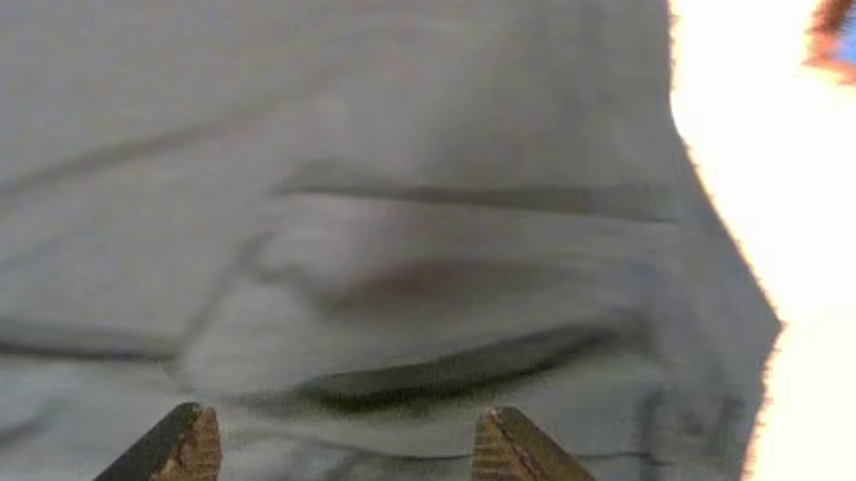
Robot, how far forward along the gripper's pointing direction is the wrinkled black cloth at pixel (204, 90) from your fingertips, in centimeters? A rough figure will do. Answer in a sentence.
Projected onto the approach axis, the distance from the fingertips to the wrinkled black cloth at pixel (204, 90) comes to 20 cm.

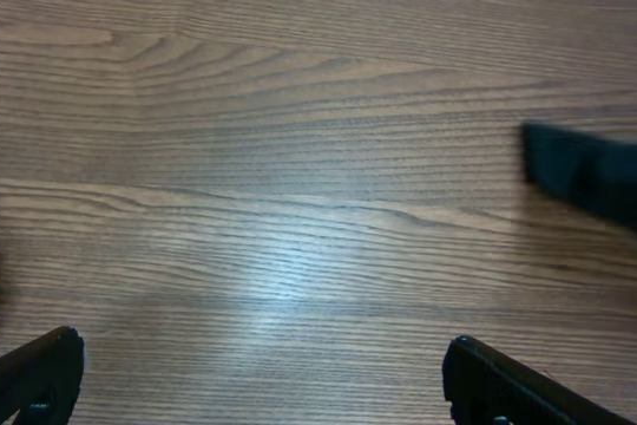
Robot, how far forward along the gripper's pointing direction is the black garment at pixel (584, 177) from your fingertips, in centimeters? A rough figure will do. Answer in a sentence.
Projected onto the approach axis, the distance from the fingertips to the black garment at pixel (584, 177) comes to 20 cm.

